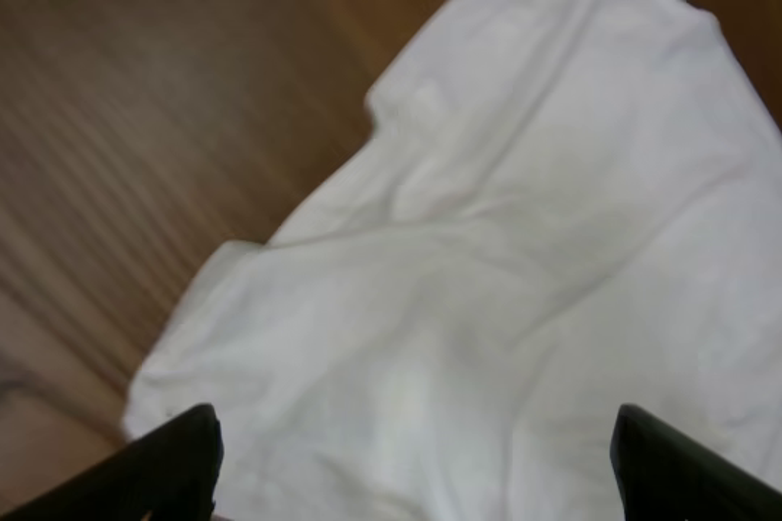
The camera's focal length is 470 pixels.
Sideways adjustment for the fabric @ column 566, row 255? No need to be exact.

About 10 centimetres right.

Robot self-check: advance 50 centimetres in gripper direction; still short of the fabric? Write 1 for yes and 0 for no.

0

